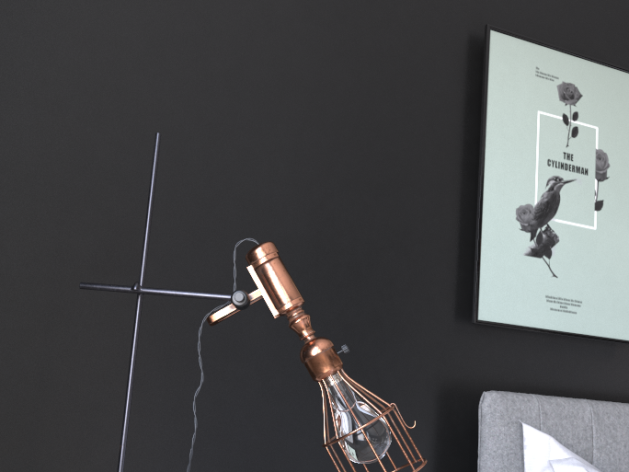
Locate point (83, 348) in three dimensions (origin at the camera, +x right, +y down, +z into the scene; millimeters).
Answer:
(-640, 311, 2219)

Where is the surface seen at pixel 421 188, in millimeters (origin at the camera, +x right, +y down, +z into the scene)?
(366, -164, 2826)

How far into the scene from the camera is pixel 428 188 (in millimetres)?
2838

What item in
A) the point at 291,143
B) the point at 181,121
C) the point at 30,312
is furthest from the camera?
the point at 291,143

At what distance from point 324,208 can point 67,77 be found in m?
0.89

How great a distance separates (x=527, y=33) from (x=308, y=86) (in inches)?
39.0

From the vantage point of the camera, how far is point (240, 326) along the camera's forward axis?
8.02ft

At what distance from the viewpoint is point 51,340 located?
2182 millimetres

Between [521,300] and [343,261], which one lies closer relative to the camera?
[343,261]

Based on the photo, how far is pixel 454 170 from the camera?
2901 millimetres

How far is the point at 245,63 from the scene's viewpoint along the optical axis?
2571 millimetres

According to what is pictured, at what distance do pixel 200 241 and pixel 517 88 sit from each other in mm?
1346

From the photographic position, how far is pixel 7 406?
2108 mm

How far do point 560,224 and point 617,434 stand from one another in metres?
0.76

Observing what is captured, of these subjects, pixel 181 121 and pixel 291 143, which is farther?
pixel 291 143

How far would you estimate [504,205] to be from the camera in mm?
2919

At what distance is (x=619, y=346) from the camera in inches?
124

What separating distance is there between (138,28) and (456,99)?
3.82 feet

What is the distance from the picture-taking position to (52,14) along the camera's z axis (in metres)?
2.30

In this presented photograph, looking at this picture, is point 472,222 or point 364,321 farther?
point 472,222

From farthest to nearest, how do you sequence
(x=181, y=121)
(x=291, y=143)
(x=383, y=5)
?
(x=383, y=5) → (x=291, y=143) → (x=181, y=121)

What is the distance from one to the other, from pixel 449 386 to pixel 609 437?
0.59 metres

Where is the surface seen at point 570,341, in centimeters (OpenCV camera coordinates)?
(94, 39, 305)
